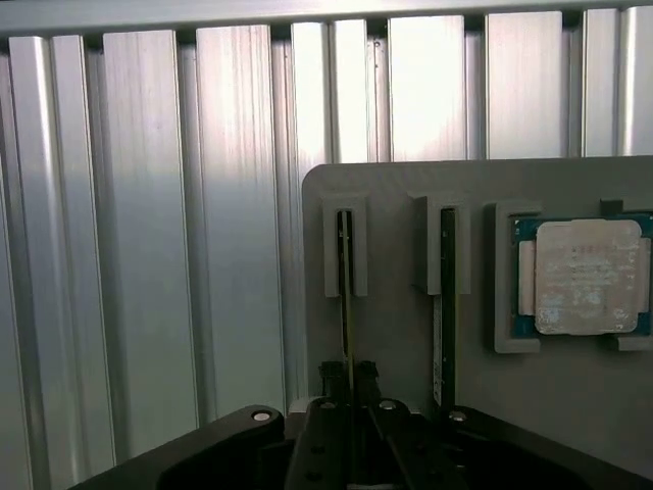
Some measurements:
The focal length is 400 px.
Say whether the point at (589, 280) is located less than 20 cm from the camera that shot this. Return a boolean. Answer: True
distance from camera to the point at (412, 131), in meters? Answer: Approximately 0.17 m
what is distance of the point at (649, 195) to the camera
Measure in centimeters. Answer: Approximately 16 cm
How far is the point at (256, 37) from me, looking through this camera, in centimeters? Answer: Approximately 17 cm
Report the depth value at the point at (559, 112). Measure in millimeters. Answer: Approximately 165 mm
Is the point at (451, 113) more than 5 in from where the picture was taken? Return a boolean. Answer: True
